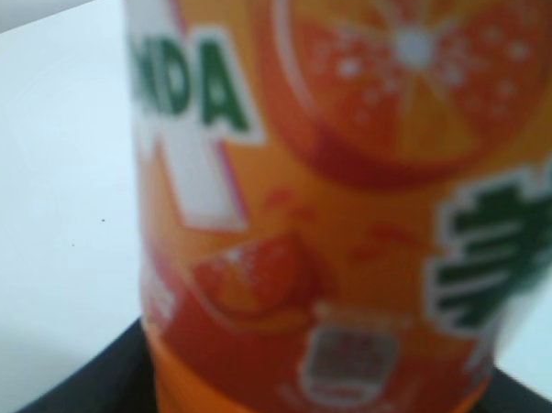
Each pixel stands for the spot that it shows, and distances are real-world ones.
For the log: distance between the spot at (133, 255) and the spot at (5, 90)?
roughly 214mm
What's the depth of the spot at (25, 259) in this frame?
Looks like 215mm.
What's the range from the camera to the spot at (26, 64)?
About 387mm.
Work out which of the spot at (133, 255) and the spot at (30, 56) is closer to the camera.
Should be the spot at (133, 255).
